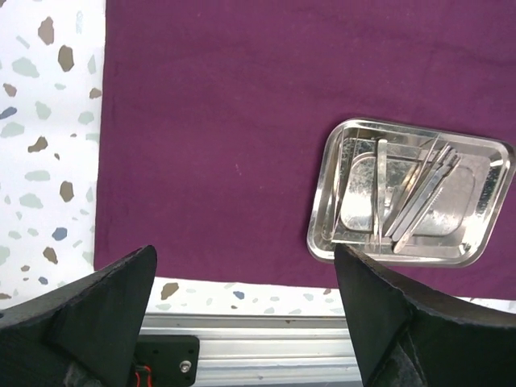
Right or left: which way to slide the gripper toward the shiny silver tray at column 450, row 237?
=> right
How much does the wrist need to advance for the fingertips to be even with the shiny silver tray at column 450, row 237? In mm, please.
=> 143mm
